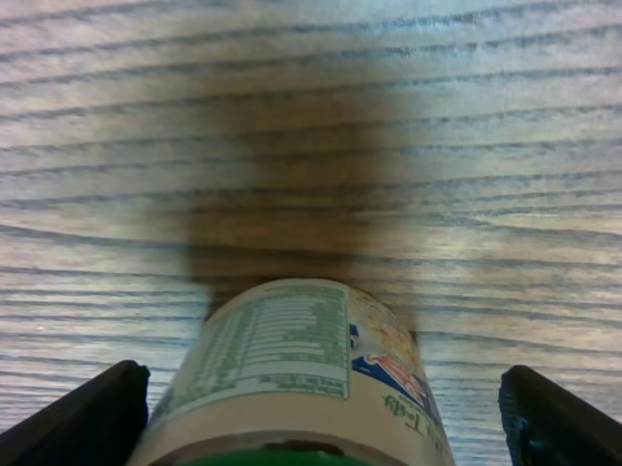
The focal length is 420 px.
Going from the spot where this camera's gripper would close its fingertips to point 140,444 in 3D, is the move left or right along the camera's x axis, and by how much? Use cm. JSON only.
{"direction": "left", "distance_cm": 3.5}

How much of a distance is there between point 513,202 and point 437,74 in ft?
0.129

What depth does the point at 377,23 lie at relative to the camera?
0.097m

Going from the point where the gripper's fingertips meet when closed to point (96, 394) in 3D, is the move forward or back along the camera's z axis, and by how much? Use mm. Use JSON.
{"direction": "back", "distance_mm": 21}

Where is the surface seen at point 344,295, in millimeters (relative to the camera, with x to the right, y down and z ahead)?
(9, 16, 110)

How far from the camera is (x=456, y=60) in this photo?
0.099 m

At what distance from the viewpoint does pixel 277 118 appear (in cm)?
10.5

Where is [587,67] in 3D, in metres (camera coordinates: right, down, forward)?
(0.067, -0.040, 0.097)

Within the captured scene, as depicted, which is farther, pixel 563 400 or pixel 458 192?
pixel 458 192

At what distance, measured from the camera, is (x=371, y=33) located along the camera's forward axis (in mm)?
98

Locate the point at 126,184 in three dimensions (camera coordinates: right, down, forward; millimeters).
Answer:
(-48, -13, 113)

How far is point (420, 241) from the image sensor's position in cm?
11.3

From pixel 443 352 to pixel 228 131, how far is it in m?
0.088

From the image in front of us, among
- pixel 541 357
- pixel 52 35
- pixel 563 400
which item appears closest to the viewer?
pixel 563 400

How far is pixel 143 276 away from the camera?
0.121 metres

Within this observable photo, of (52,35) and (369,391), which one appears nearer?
(369,391)

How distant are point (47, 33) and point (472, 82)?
0.335 feet

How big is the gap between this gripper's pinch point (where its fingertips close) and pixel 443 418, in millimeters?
58

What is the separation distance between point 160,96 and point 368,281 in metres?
0.072

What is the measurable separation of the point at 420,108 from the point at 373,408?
7.0cm

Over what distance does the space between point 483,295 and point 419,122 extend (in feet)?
0.173

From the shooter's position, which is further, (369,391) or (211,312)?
(211,312)

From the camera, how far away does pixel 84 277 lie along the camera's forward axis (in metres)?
0.122

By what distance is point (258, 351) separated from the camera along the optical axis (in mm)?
84

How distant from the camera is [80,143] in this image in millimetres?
110

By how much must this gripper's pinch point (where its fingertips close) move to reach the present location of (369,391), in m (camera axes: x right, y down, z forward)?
(0.006, -0.005, -0.018)

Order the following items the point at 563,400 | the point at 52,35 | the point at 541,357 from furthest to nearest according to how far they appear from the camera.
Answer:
the point at 541,357 > the point at 52,35 > the point at 563,400
